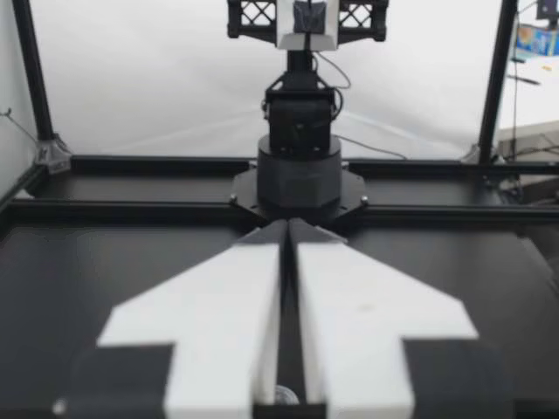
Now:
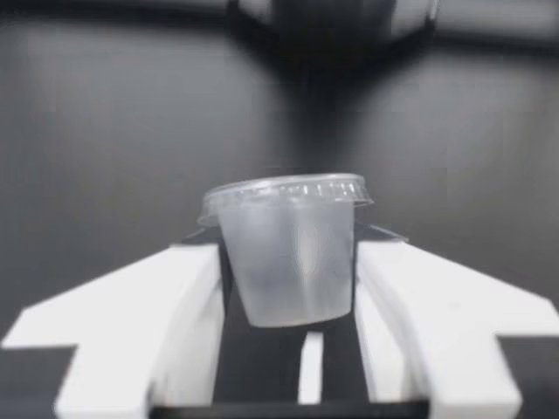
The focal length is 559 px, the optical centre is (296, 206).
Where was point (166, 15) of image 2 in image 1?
[188, 211]
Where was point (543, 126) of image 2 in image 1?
[440, 266]
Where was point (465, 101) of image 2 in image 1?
[389, 254]
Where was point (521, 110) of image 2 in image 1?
[425, 257]
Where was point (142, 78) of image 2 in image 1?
[177, 257]
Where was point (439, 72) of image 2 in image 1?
[372, 236]
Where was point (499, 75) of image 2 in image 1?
[412, 234]
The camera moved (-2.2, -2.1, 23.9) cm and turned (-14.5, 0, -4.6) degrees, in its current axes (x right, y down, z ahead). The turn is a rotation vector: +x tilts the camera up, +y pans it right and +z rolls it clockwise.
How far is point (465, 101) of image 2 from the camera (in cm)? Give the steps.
Match in image 1: (389, 254)
Lens distortion: small
Without the rotation = (389, 254) rotated by (14.5, 0, 4.6) degrees = (391, 119)
Shift in x = 391 - 465 = -74 px
Pixels from centre = 391 - 296 = 95 px
Depth = (focal length × move right - pixels from centre × move ahead) / shift = (559 × (-2.2) - 95 × 23.9) / (-74) = (-1229.8 - 2270.5) / (-74) = -3500.3 / (-74) = 47.3 cm
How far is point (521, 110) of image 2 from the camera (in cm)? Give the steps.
Match in image 1: (425, 257)
Lens distortion: small
Without the rotation = (425, 257) rotated by (14.5, 0, 4.6) degrees = (427, 125)
Shift in x = 427 - 521 = -94 px
Pixels from centre = 427 - 296 = 131 px
Depth = (focal length × move right - pixels from centre × move ahead) / shift = (559 × (-2.2) - 131 × 23.9) / (-94) = (-1229.8 - 3130.9) / (-94) = -4360.7 / (-94) = 46.4 cm
